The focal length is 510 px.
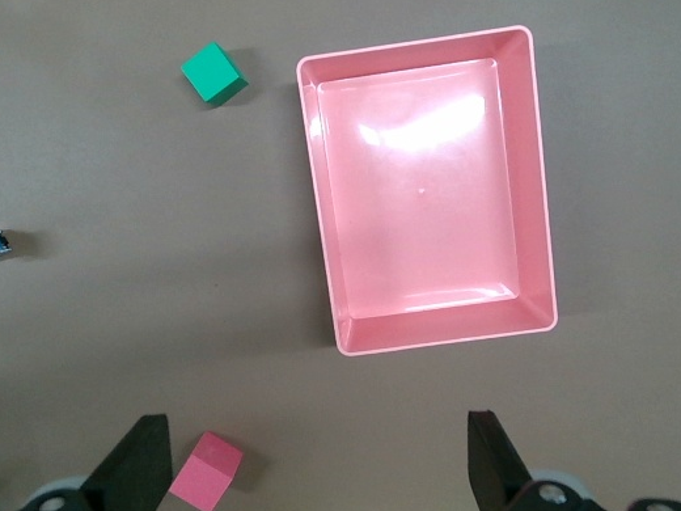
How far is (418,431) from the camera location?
680 millimetres

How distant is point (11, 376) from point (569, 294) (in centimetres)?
74.5

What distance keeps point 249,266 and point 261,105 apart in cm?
20.1

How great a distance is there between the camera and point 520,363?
2.150 feet

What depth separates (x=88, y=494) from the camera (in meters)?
0.117

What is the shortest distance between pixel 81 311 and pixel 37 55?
0.324 metres

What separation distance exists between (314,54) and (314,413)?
0.459m

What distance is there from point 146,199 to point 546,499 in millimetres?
622

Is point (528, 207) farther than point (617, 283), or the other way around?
point (617, 283)

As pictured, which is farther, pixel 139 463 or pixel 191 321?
pixel 191 321

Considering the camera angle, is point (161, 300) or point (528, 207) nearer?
point (528, 207)

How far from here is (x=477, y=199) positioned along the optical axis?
61.7 centimetres

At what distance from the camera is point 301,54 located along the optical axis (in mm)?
599

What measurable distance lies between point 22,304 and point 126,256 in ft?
0.519

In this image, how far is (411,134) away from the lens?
0.607 metres

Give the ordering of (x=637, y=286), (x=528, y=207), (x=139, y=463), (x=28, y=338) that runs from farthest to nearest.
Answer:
(x=28, y=338) → (x=637, y=286) → (x=528, y=207) → (x=139, y=463)

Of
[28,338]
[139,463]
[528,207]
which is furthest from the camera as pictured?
[28,338]

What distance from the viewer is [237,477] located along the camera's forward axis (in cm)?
70.7

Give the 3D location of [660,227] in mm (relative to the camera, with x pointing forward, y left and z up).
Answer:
(613, -397, 35)

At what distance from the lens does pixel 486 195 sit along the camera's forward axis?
616mm

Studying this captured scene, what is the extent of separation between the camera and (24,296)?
67.4 centimetres

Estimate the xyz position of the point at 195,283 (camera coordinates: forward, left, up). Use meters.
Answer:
(0.659, 0.186, -0.036)

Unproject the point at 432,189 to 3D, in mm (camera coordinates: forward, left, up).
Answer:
(618, -113, 81)
